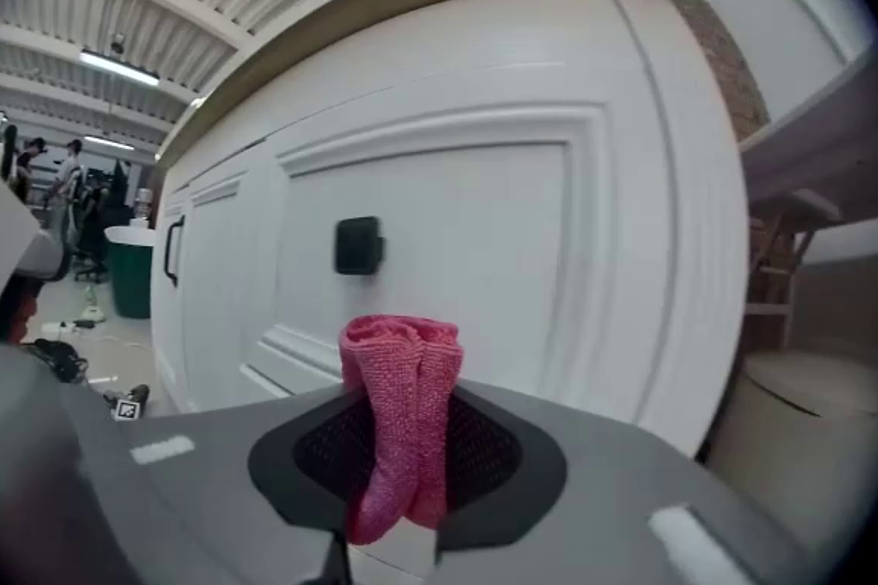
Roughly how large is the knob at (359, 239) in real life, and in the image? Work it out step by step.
Physical size ≈ 3.1 cm
Edge pixels: (359, 218), (359, 275)
Size in the image = 275 − 218 = 57 px
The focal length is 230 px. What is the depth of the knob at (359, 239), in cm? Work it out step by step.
Depth = focal length × physical size / size in the image = 230 × 3.1 / 57 = 12.5 cm
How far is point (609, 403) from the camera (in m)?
0.081
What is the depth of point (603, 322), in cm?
8.5
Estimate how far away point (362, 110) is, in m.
0.142
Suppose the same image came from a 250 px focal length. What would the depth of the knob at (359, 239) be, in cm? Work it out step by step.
Depth = focal length × physical size / size in the image = 250 × 3.1 / 57 = 13.6 cm
